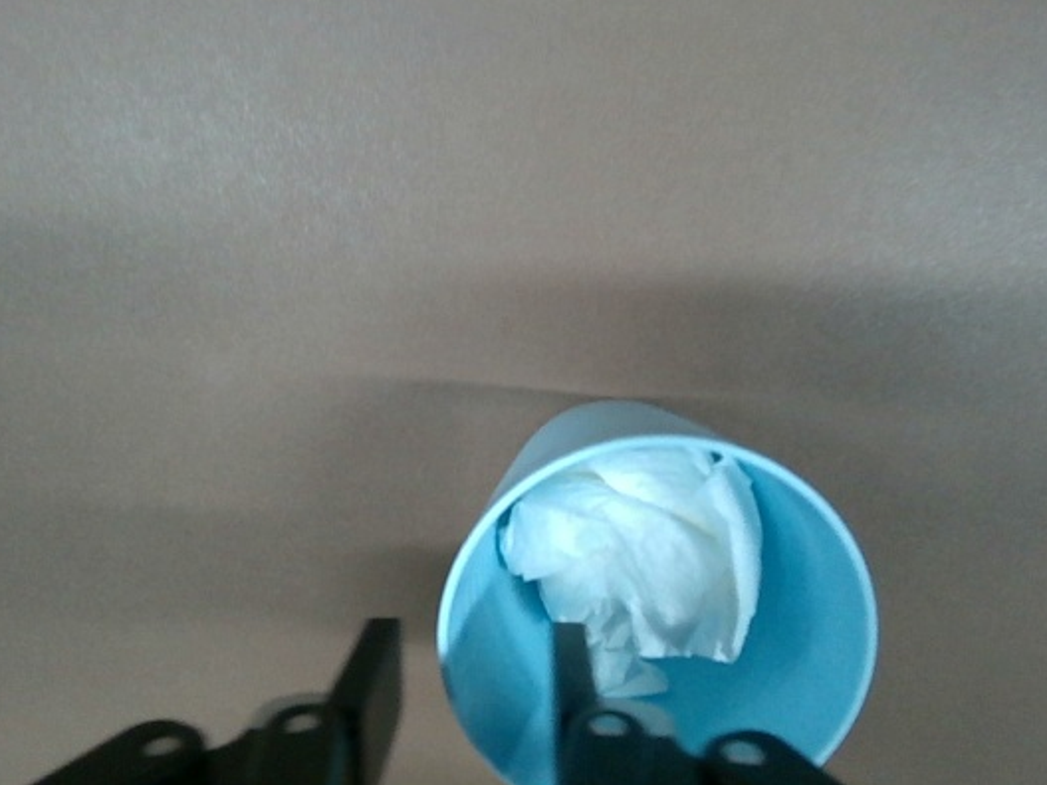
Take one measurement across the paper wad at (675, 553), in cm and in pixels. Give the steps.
Actual span ≈ 5.6 cm
Endpoints: (545, 609), (758, 518)
Span in the image = √((758 − 545)² + (609 − 518)²) = 232 px
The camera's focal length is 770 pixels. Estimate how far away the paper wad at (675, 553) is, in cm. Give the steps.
Depth = focal length × actual span ÷ span in the image = 770 × 5.6 ÷ 232 = 18.6 cm
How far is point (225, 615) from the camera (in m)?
0.218
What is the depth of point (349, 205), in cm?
19.4
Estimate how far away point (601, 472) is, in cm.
17.7
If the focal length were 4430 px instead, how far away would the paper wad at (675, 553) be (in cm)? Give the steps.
Depth = focal length × actual span ÷ span in the image = 4430 × 5.6 ÷ 232 = 106.9 cm
